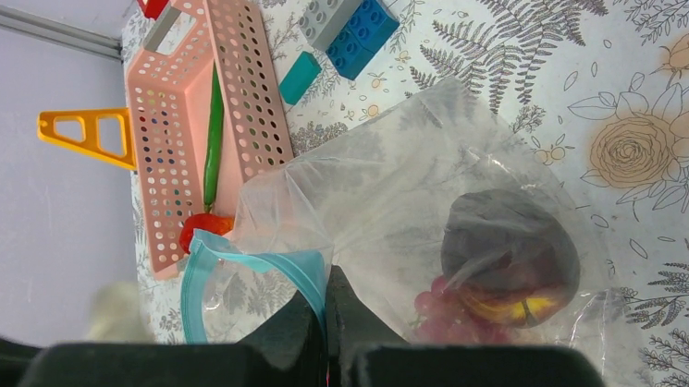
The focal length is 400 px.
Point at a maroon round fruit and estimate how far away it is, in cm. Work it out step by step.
Pixel: (510, 242)
Edges: (501, 325), (521, 195)
Size in pixels = sqrt((521 - 501)^2 + (325 - 195)^2) = 132 px
Physical size ≈ 8.8 cm
Distance = focal length * physical size / size in pixels = 400 * 8.8 / 132 = 26.7 cm
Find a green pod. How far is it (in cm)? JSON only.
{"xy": [213, 129], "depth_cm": 51.2}
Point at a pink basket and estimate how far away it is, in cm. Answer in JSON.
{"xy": [252, 74], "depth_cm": 42.1}
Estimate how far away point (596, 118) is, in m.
0.242
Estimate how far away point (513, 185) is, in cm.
27.2
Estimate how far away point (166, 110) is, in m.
0.565
